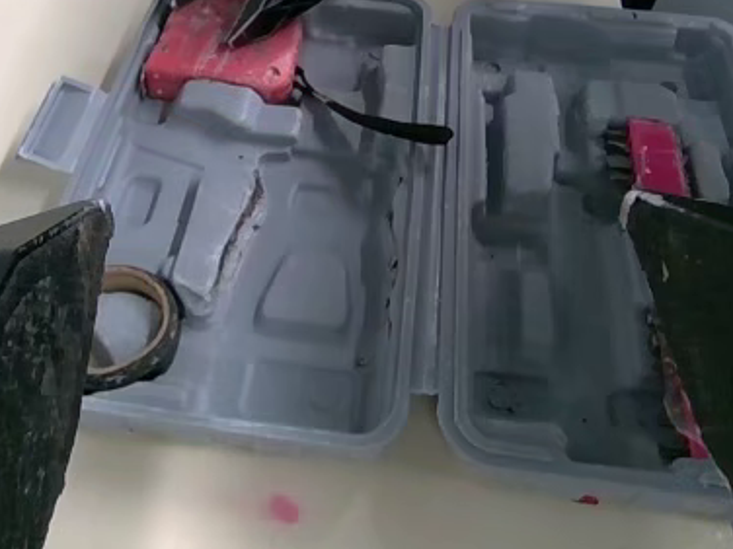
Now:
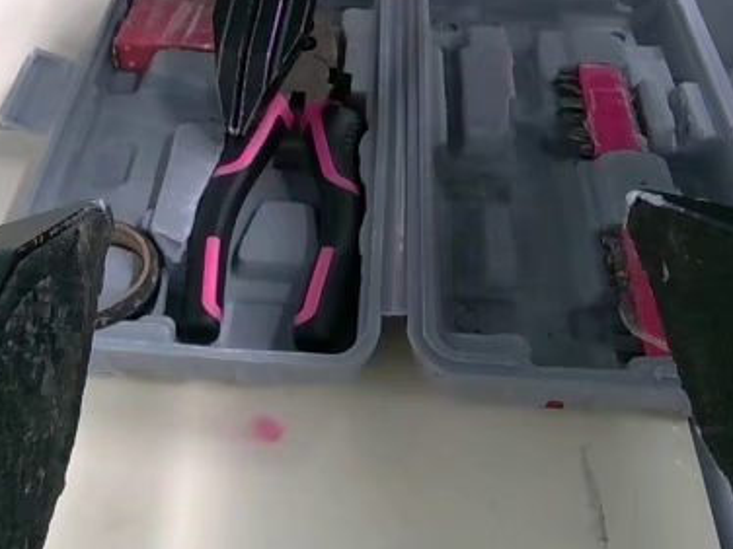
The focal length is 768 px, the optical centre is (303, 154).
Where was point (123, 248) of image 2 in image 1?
[142, 296]
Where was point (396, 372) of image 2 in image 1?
[424, 460]
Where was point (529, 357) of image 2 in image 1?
[565, 450]
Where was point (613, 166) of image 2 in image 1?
hidden
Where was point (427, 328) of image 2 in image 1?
[459, 410]
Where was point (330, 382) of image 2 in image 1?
[353, 458]
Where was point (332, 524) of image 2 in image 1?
out of view
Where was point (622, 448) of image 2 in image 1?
out of view
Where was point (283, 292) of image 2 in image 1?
[307, 354]
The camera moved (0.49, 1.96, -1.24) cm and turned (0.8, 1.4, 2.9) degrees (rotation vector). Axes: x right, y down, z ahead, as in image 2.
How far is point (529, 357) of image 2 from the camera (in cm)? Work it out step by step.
Match in image 1: (565, 450)
Lens distortion: small
Without the rotation = (565, 450) rotated by (-0.8, -1.4, -2.9) degrees = (560, 447)
Parallax in y = 447 - 357 = 90 px
Pixels from centre = 447 - 154 = 293 px
Depth = (focal length · move down - pixels from centre · move ahead) / parallax = (768 · 1.96 - 293 · (-1.24)) / 90 = (1505.28 - (-363.32)) / 90 = 1868.6 / 90 = 20.8 cm
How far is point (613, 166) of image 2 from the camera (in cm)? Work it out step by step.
Match in image 1: hidden, so can't triangulate
Depth by eye ≈ 25.4 cm
